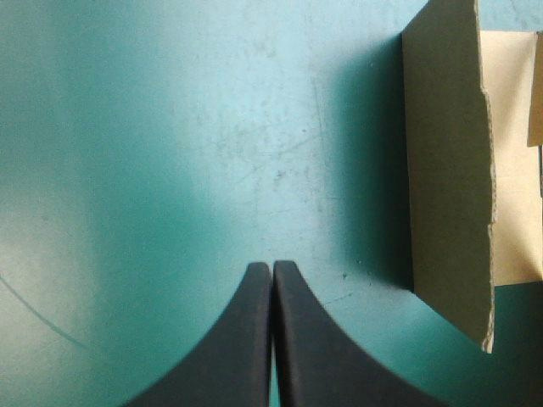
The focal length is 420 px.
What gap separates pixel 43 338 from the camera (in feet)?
0.808

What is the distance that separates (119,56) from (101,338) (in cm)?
16.9

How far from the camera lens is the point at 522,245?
12.16 inches

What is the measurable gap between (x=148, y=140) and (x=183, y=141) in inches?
0.83

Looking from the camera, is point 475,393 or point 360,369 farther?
point 475,393

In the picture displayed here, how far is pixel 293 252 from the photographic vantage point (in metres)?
0.276

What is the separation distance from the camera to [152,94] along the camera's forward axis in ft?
0.843

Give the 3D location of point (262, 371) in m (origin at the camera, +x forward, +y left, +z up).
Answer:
(0.069, 0.001, -0.031)

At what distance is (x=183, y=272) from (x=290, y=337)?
0.633 feet

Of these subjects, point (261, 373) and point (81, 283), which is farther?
point (81, 283)

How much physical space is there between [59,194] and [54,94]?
0.058m

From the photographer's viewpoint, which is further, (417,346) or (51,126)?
(417,346)

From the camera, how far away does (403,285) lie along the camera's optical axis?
0.291 meters

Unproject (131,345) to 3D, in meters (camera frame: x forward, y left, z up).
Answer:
(0.256, 0.083, -0.099)

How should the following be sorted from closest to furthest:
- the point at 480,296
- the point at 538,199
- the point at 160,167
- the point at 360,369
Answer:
the point at 360,369 < the point at 480,296 < the point at 160,167 < the point at 538,199

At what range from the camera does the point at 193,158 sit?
26.2 centimetres

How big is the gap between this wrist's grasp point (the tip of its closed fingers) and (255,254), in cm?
15.2

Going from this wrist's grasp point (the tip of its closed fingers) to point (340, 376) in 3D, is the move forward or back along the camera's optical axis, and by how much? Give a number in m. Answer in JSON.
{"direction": "back", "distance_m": 0.054}

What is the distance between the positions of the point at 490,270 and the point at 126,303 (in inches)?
7.94

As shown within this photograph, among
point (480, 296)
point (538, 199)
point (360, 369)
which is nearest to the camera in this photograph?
point (360, 369)

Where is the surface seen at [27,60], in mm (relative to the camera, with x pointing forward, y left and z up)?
(242, 138, 70)

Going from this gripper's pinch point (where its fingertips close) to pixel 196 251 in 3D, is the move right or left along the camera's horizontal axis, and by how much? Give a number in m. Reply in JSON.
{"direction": "left", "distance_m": 0.047}

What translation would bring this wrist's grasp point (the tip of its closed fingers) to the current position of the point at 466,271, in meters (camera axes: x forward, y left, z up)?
(0.105, -0.104, -0.016)

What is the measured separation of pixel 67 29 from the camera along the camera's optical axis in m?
0.247

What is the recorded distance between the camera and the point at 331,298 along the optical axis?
0.921 ft

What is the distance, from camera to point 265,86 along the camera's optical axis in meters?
0.271

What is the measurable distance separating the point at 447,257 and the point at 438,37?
12.6 centimetres
